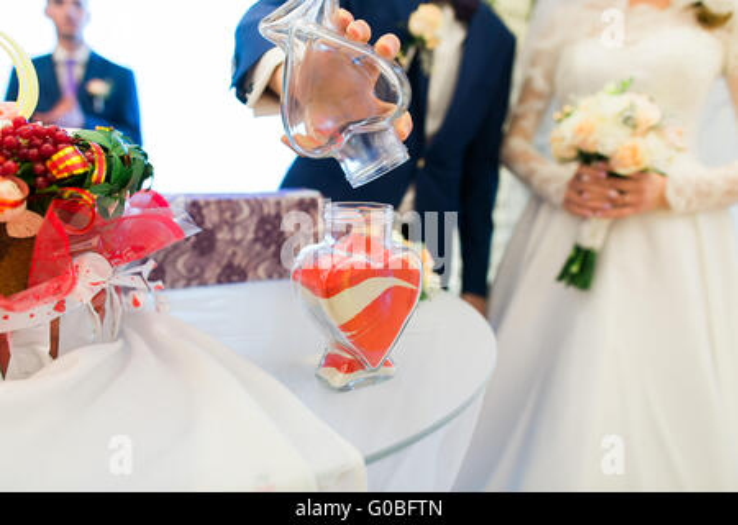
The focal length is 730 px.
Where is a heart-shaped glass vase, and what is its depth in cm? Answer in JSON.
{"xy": [358, 292], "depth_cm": 73.2}
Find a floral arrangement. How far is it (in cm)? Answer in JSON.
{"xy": [615, 146], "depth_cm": 125.4}
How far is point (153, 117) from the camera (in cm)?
136.6
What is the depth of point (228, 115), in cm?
141.4
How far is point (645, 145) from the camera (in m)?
1.243
